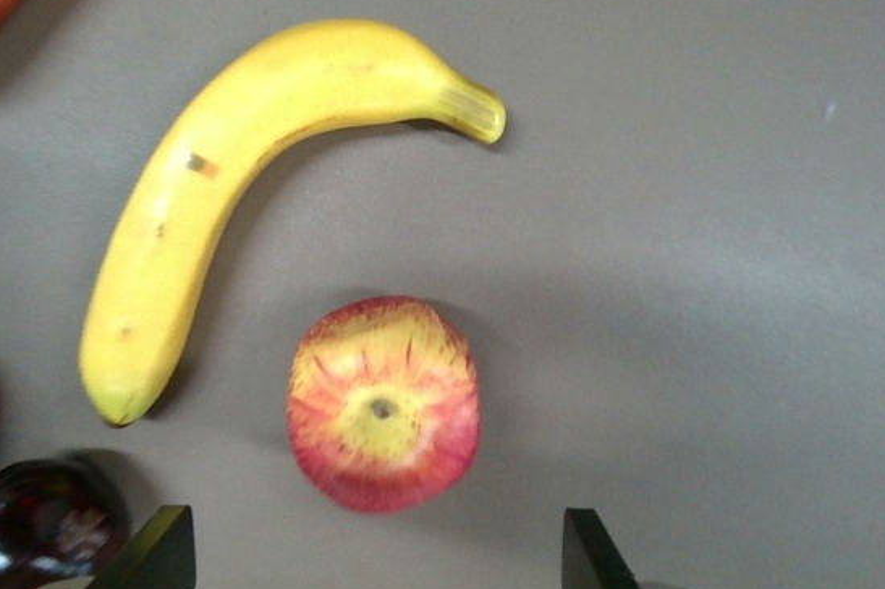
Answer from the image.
<question>From which side should air be blown at the banana at (228, 186) to move it toward the photo's middle, left or right?</question>
<answer>left</answer>
<question>If we cropped this photo down to only its right half, would the banana at (228, 186) still be in it?</question>
<answer>no</answer>
